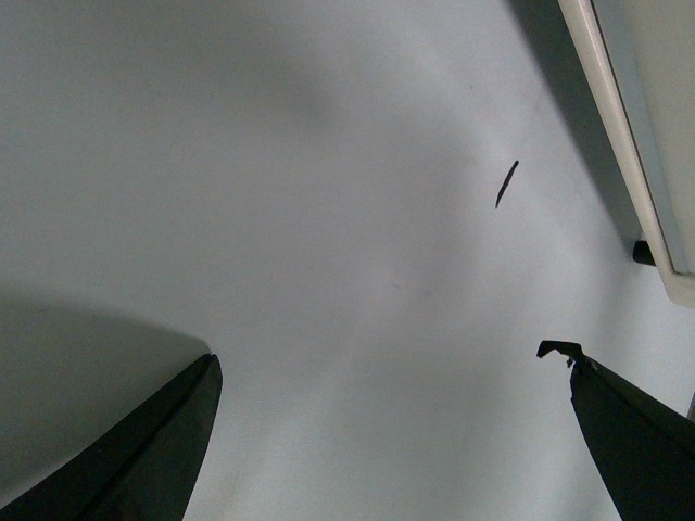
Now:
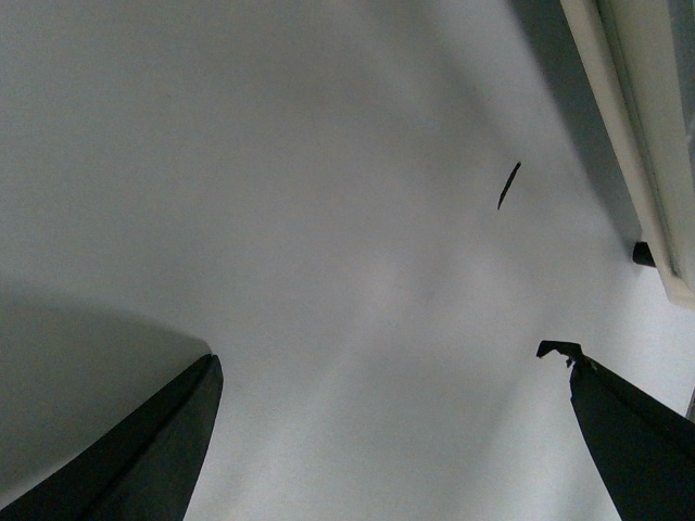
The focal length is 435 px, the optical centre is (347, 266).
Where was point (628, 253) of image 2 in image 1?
[627, 252]
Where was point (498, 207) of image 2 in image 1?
[496, 206]
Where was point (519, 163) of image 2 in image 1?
[517, 161]
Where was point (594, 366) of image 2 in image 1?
on the gripper
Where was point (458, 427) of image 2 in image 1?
[457, 427]
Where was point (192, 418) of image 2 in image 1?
on the gripper
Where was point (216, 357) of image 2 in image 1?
on the gripper
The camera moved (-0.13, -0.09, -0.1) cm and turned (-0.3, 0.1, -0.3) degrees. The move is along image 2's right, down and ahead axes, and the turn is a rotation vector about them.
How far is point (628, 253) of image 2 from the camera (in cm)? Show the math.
Same point in image 1: (627, 252)
Lens distortion: small
Without the rotation = (627, 252) rotated by (0.3, -0.1, 0.3) degrees = (626, 251)
Shift in x = 626 − 628 = -2 px, too small to triangulate
Estimated depth ≈ 29.1 cm
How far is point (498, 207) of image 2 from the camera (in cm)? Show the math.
Same point in image 1: (496, 206)
Lens distortion: small
Without the rotation = (496, 206) rotated by (0.3, -0.1, 0.3) degrees = (496, 204)
Shift in y = 204 − 207 = -3 px, too small to triangulate
Estimated depth ≈ 16.4 cm
